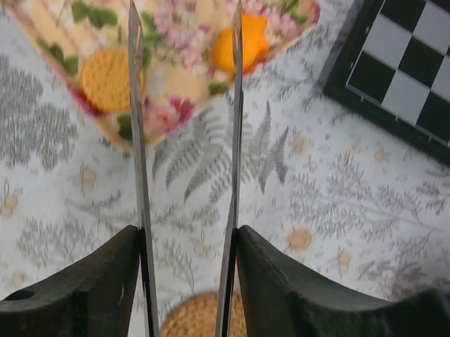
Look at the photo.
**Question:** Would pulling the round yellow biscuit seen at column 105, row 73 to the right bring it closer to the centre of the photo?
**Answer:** Yes

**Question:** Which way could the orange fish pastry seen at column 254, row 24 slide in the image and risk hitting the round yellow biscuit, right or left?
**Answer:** Left

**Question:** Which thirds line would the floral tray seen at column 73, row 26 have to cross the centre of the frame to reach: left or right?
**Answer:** Right

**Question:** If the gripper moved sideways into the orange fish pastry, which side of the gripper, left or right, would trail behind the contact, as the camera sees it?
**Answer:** Left

